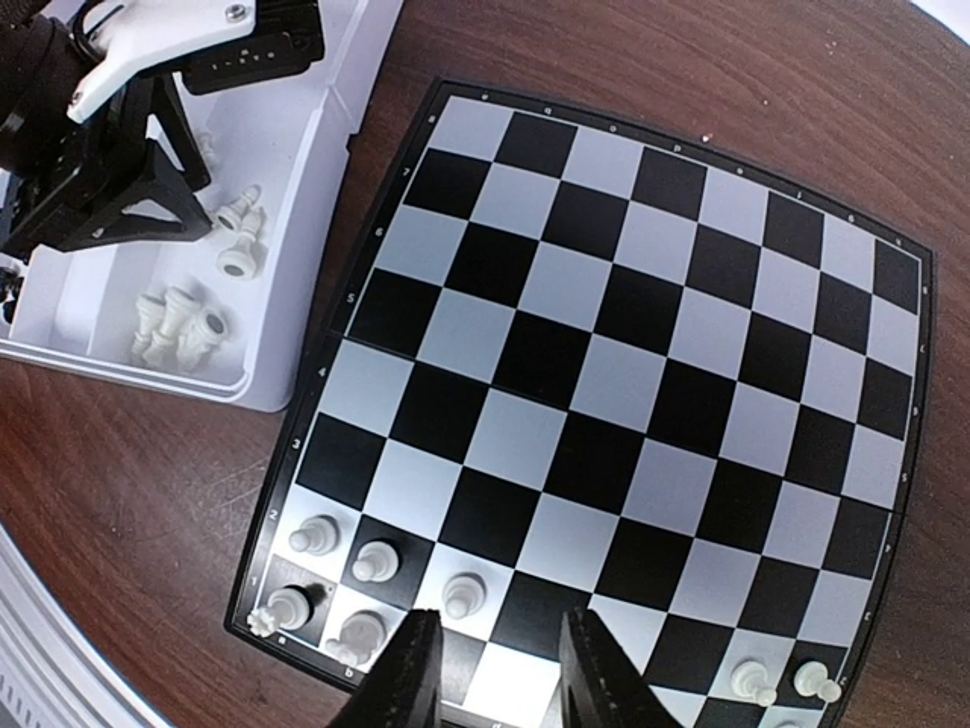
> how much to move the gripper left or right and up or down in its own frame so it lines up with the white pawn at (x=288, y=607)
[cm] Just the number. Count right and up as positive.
-8.2, -7.3
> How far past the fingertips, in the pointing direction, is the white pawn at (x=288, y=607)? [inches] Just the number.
2.3
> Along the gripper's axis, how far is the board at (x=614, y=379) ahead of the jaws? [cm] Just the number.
11.4
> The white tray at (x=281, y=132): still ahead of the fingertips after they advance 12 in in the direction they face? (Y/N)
N.
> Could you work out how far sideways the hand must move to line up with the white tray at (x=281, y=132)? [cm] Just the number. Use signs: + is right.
-11.8
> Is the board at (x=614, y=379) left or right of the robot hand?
right
